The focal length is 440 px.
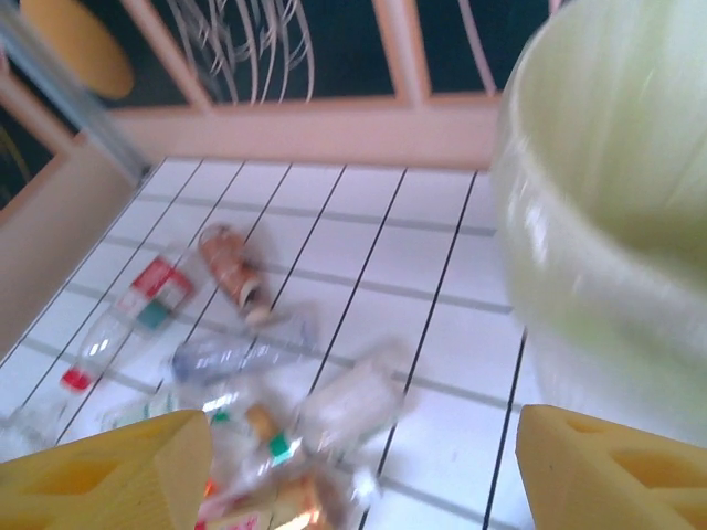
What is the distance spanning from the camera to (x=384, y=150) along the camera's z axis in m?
0.63

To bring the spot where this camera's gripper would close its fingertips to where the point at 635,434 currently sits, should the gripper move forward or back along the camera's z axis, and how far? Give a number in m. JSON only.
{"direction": "back", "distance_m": 0.019}

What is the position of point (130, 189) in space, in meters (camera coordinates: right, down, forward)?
(-0.453, -0.164, 0.885)

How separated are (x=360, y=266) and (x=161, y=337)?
0.28m

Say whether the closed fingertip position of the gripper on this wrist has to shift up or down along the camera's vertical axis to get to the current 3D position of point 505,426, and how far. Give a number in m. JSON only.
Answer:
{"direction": "down", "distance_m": 0.109}

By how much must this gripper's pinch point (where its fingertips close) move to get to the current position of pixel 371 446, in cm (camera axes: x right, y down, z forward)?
(1.6, 13.7, 32.8)

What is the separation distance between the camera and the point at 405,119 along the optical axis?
569mm

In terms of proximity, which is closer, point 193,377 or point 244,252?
point 193,377

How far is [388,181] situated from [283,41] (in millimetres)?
226

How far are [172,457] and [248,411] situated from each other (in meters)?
0.39

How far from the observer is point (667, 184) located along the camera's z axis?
332 millimetres

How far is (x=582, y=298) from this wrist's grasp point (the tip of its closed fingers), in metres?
0.11

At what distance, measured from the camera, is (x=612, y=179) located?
0.33 meters

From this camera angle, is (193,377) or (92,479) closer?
(92,479)

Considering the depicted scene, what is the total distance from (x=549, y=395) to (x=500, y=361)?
5.5 centimetres

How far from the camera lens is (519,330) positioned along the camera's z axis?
0.44 m

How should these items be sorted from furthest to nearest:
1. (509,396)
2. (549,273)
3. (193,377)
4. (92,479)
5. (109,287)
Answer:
1. (109,287)
2. (193,377)
3. (509,396)
4. (549,273)
5. (92,479)

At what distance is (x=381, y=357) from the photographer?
47.2cm

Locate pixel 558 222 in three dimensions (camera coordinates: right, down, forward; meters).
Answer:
(0.073, -0.017, 0.154)

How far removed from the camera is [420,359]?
458 millimetres

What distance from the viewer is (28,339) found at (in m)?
0.66

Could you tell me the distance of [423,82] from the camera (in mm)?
515

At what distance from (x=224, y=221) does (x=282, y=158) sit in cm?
14.2

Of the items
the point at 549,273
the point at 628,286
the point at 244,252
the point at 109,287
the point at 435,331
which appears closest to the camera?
the point at 628,286

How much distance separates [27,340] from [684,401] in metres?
0.80

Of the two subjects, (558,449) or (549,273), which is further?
(549,273)

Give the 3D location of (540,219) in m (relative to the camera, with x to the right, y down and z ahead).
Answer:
(0.071, -0.019, 0.164)
